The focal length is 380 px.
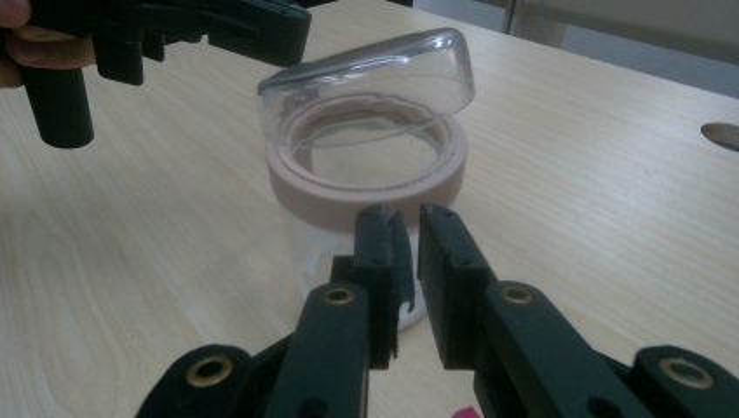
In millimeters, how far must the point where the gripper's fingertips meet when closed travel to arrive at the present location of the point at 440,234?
26

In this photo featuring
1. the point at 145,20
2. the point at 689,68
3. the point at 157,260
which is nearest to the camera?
the point at 145,20

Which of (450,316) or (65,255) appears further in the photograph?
(65,255)

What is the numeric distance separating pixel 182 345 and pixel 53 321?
7.2 centimetres

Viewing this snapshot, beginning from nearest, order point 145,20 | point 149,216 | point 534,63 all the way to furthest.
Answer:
1. point 145,20
2. point 149,216
3. point 534,63

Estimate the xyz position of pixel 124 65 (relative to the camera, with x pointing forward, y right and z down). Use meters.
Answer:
(0.148, -0.096, -0.057)

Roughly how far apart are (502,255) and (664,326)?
0.08 metres

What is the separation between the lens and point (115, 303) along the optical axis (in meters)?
0.20

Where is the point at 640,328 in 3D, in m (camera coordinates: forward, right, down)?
(0.187, 0.136, 0.059)

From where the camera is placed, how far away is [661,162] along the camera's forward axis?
0.933 feet

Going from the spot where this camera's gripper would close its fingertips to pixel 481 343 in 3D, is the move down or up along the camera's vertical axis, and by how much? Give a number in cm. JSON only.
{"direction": "down", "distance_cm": 1.8}

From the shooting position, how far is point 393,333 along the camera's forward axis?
7.7cm

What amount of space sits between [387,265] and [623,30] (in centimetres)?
161.6

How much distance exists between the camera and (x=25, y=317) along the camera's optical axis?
19.3cm

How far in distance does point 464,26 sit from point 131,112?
0.40m

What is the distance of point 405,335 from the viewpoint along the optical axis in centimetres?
18.5

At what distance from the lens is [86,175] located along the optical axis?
0.28 metres

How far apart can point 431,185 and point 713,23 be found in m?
1.48

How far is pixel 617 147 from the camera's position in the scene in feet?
0.98

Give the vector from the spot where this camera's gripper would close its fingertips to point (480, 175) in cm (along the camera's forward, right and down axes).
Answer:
(16.2, 7.2, -3.4)

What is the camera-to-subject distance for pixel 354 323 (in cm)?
6.3

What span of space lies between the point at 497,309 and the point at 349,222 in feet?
0.23

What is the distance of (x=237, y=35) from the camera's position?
158 mm

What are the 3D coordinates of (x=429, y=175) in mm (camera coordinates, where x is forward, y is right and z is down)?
(125, 20, -12)

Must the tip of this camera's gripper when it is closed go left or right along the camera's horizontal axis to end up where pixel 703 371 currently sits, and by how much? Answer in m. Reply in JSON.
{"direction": "right", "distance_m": 0.041}

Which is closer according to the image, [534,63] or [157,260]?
[157,260]
